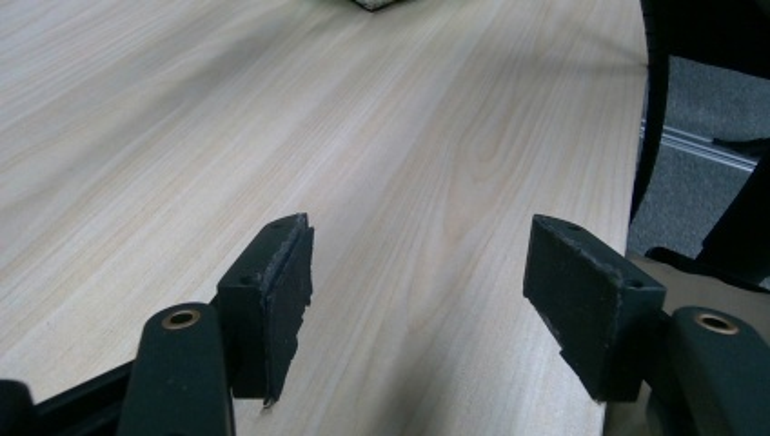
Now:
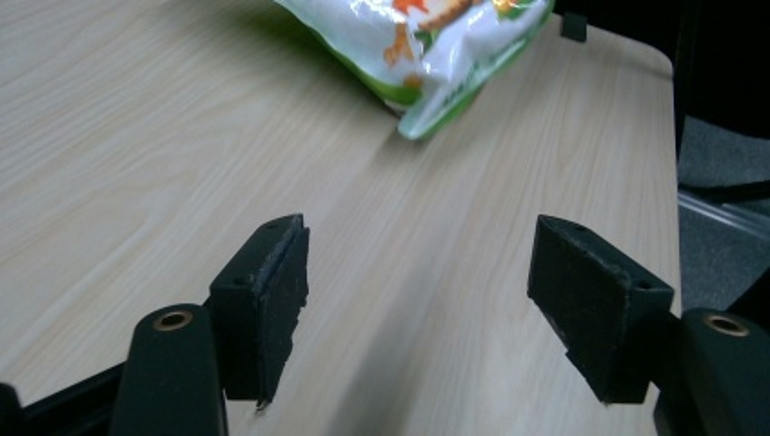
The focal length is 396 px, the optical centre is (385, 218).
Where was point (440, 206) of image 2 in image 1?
[424, 86]
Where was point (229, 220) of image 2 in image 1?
[248, 99]
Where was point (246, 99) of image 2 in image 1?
[260, 18]
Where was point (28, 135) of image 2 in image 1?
[91, 50]
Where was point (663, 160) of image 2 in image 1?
[638, 49]
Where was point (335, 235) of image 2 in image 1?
[333, 107]
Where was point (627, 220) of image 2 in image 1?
[595, 93]
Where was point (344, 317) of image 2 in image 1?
[339, 158]
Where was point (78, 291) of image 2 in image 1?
[136, 145]
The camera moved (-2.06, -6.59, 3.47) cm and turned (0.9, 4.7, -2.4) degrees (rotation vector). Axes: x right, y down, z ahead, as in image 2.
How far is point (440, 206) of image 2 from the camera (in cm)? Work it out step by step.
Match in image 1: (424, 86)
Lens distortion: small
Without the rotation = (424, 86) rotated by (-0.9, -4.7, 2.4) degrees = (397, 95)
Parallax in y = 95 - 206 = -111 px
Pixels from centre = 95 - 218 = -123 px
Depth = (focal length * move down - pixels from centre * move ahead) / parallax = (396 * (-6.59) - (-123) * 3.47) / (-111) = (-2609.64 - (-426.81)) / (-111) = -2182.83 / (-111) = 19.7 cm
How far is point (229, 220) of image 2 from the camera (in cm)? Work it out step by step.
Match in image 1: (248, 99)
Lens distortion: small
Without the rotation = (248, 99) rotated by (-0.9, -4.7, 2.4) degrees = (216, 96)
Parallax in y = 96 - 220 = -124 px
Pixels from centre = 96 - 218 = -122 px
Depth = (focal length * move down - pixels from centre * move ahead) / parallax = (396 * (-6.59) - (-122) * 3.47) / (-124) = (-2609.64 - (-423.34)) / (-124) = -2186.3 / (-124) = 17.6 cm
